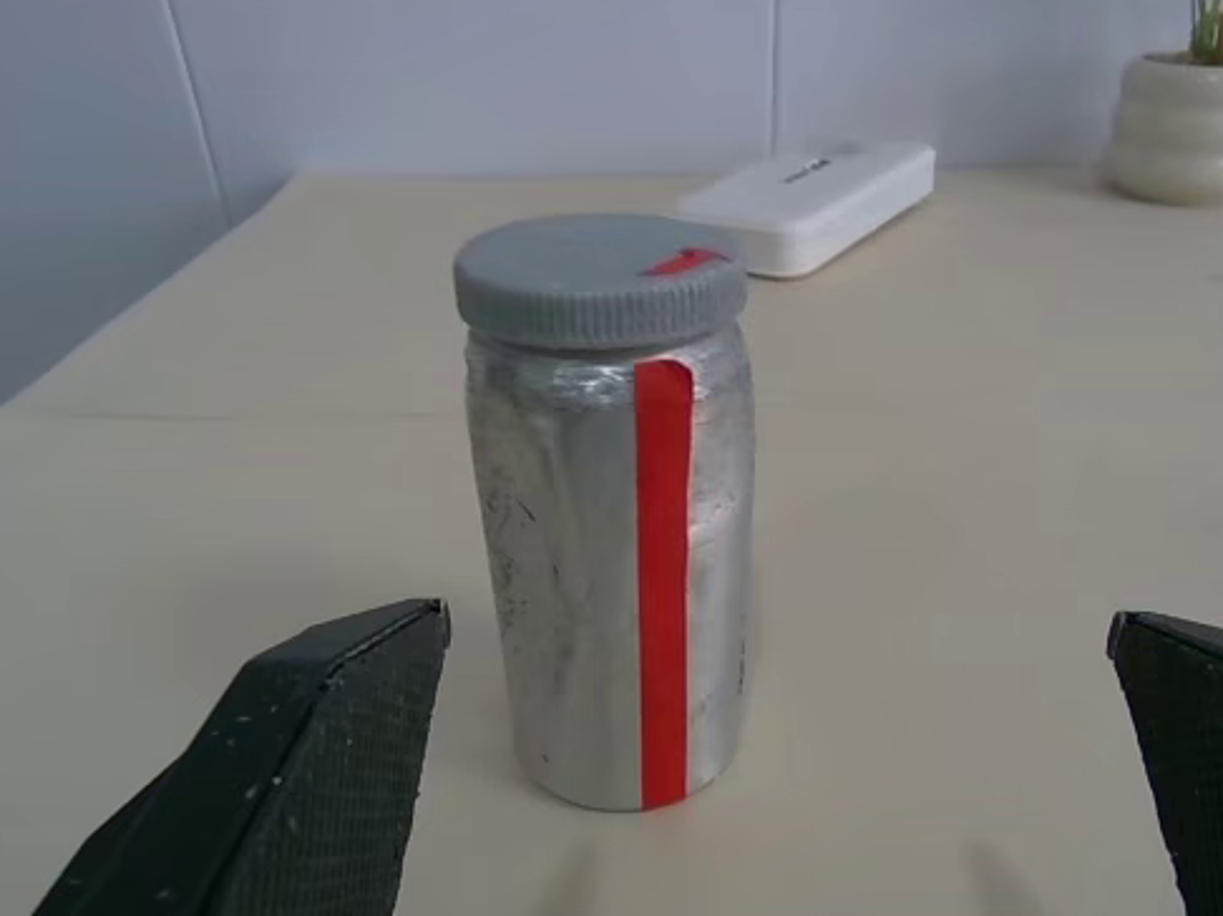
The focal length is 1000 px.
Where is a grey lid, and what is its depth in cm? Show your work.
Location: (590, 283)
Edges: (456, 281), (746, 281)
Span in the image = 746 - 456 = 290 px
True span ≈ 4.4 cm
Depth = focal length · true span / span in the image = 1000 · 4.4 / 290 = 15.2 cm
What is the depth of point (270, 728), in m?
0.069
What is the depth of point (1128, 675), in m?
0.100
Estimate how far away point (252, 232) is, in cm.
54.8
